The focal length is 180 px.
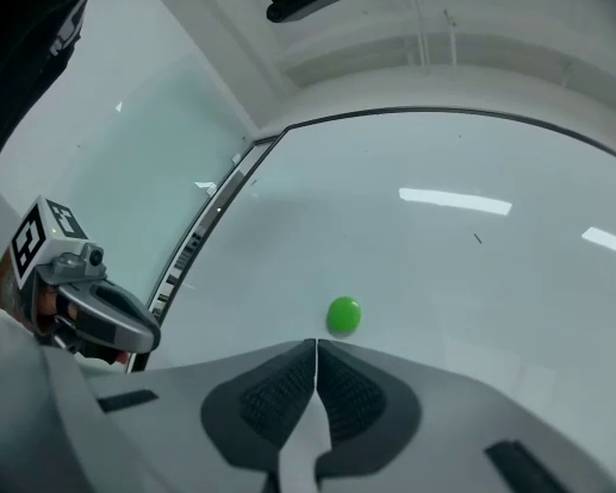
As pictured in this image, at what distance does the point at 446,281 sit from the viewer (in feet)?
0.424

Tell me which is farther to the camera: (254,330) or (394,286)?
(254,330)

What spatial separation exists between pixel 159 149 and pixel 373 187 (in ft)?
4.558

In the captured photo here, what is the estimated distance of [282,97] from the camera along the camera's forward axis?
5.512ft

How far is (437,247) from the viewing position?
146 mm

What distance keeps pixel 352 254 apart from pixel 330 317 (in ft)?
0.224

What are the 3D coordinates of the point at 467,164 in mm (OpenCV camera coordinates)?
(194, -101, 163)

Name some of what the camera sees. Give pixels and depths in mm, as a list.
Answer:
- green magnet (343, 314): 152 mm

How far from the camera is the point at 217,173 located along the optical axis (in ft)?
4.196

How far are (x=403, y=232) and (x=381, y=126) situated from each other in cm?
22.0

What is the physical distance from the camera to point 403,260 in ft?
0.514

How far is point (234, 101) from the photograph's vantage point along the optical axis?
1.187 metres

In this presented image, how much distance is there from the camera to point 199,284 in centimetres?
28.8

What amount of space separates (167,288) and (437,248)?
1.936 m

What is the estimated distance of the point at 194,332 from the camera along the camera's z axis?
0.240 m

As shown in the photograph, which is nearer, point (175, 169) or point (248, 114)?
point (175, 169)

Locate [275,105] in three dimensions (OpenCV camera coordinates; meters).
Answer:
(-0.359, -1.525, 1.648)

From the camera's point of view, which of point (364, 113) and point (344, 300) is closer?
point (344, 300)
